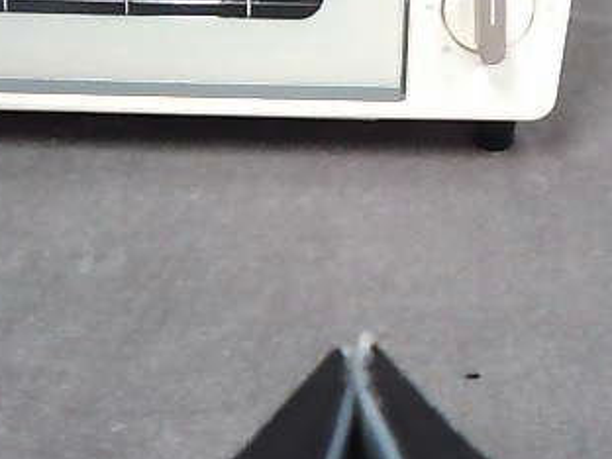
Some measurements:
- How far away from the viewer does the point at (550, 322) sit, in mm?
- 314 millimeters
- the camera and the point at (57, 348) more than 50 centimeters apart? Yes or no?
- no
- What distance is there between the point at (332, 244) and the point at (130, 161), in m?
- 0.108 meters
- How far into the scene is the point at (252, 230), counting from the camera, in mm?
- 359 millimeters
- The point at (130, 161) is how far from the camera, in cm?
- 40.0 centimeters
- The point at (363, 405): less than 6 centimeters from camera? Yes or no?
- no
